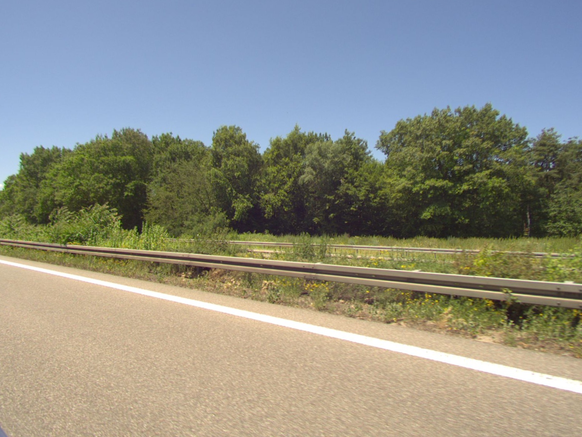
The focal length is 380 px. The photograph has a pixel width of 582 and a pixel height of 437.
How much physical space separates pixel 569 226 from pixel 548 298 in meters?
57.5

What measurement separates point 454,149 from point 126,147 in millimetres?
48269

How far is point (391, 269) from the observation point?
21.4 ft

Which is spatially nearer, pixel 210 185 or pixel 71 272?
pixel 71 272

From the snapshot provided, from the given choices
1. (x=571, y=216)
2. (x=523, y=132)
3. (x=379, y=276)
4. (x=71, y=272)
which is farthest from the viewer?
(x=571, y=216)

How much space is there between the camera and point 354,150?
59.5 metres

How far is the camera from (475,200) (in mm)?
57136

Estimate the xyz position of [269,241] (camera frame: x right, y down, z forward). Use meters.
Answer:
(-2.56, 2.55, 43.59)

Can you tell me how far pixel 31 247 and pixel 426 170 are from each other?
47.4 metres

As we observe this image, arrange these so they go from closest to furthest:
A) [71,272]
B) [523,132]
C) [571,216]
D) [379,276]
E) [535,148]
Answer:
[379,276] < [71,272] < [523,132] < [535,148] < [571,216]

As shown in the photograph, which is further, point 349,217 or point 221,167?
point 349,217

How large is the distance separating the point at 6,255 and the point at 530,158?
63039mm

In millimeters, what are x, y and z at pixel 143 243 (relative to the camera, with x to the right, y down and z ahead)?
(-5059, 830, 12817)

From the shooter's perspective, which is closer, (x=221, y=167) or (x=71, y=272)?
(x=71, y=272)

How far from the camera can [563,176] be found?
188ft

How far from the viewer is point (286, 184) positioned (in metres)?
56.9

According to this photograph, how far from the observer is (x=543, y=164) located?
5933 cm

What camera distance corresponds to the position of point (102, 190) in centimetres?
5676

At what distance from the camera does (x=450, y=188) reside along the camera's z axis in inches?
1994

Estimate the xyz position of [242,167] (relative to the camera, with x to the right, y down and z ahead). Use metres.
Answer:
(-6.85, -6.87, 52.92)

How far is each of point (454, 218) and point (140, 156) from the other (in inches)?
1960

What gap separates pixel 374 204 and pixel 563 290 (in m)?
50.4

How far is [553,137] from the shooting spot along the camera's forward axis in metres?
58.3
